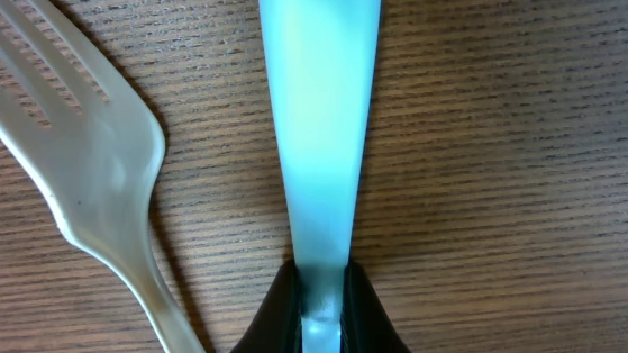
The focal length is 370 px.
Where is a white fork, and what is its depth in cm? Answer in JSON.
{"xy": [89, 157], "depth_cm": 7.6}
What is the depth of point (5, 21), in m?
0.069
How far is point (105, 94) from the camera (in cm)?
7.4
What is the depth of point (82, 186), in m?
0.077
